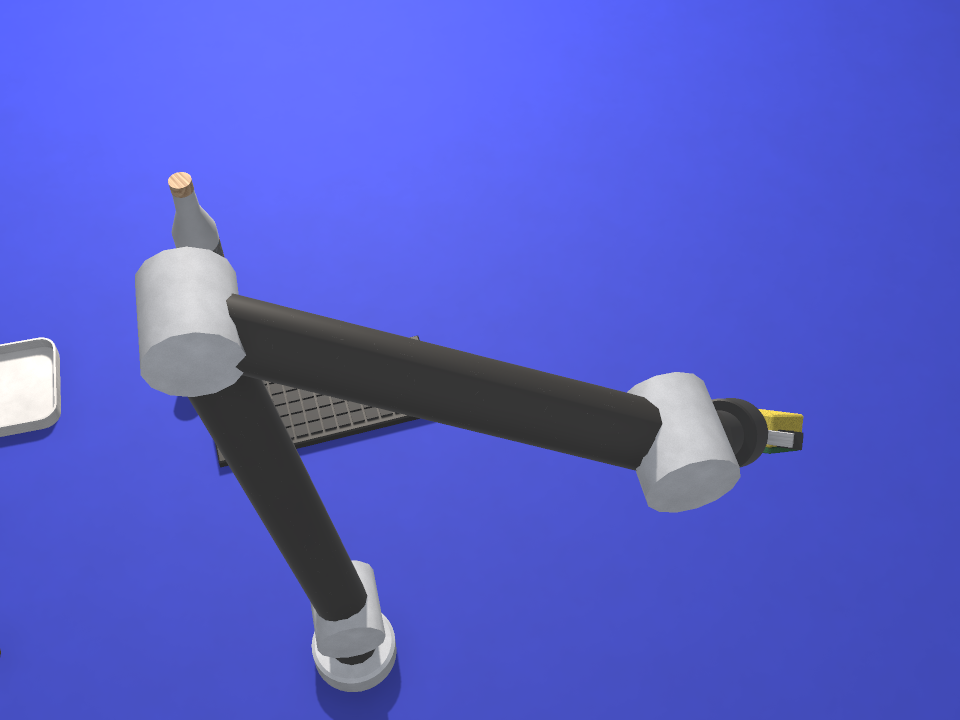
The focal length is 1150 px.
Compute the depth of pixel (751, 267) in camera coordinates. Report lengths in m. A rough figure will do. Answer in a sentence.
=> It's about 1.7 m away.
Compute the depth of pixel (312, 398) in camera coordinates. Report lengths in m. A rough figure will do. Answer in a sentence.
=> It's about 1.5 m away.
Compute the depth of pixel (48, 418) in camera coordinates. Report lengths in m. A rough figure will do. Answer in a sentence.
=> It's about 1.5 m away.
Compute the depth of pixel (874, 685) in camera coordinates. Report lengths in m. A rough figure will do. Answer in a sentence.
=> It's about 1.3 m away.
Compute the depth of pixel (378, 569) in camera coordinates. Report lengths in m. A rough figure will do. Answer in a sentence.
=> It's about 1.4 m away.
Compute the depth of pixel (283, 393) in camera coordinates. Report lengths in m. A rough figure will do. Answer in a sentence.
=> It's about 1.6 m away.
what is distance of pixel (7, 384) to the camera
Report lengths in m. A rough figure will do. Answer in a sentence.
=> Its depth is about 1.6 m.
